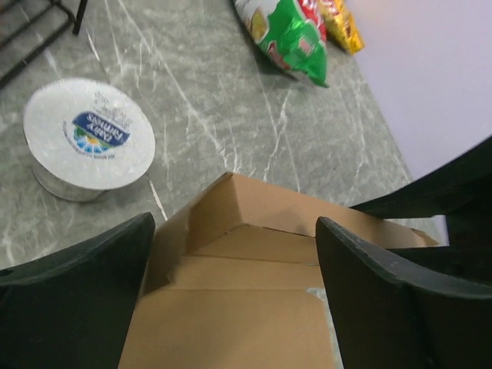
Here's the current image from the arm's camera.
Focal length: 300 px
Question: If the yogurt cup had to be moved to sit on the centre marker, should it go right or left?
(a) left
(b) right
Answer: b

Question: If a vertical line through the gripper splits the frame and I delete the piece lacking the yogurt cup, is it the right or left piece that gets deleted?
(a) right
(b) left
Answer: a

